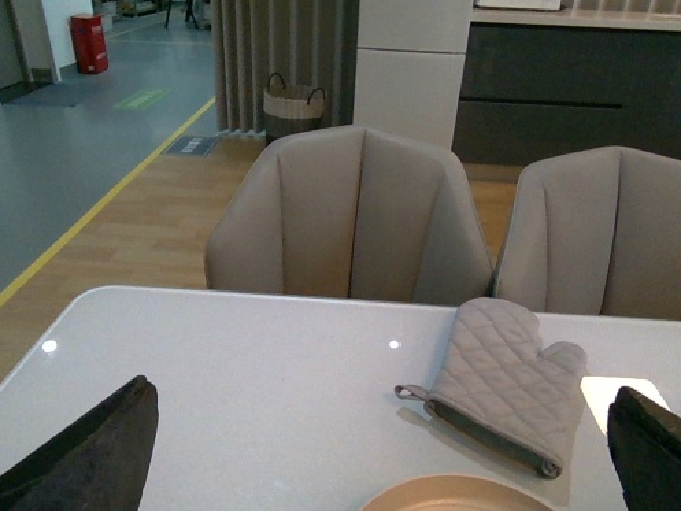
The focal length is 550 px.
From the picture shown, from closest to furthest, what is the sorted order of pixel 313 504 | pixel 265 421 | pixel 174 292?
1. pixel 313 504
2. pixel 265 421
3. pixel 174 292

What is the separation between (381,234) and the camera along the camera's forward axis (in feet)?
3.066

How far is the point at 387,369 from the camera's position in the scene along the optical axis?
0.647 metres

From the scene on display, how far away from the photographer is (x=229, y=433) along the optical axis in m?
0.546

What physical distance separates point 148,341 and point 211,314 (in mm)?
95

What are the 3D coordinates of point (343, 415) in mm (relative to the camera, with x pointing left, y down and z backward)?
(-3, 170, -573)

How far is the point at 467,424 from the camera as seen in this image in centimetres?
54.1

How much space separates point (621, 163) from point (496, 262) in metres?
0.249

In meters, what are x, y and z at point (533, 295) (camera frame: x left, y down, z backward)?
(-0.305, 0.063, -0.867)

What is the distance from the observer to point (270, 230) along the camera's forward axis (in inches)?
35.46

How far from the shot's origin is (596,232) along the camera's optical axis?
0.890m

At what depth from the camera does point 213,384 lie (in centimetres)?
61.5

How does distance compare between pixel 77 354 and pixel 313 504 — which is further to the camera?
pixel 77 354

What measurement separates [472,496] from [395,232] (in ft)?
1.723

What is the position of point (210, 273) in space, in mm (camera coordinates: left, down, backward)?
(211, 29, -883)

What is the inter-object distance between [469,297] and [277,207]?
34.2 cm

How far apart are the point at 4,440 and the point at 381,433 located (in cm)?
37.9

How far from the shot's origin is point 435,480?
18.35 inches

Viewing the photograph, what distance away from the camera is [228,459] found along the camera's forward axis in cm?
51.4

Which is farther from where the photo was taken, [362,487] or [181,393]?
[181,393]

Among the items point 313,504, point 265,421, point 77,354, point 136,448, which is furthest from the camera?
point 77,354

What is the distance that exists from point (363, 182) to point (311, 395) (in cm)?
42.6
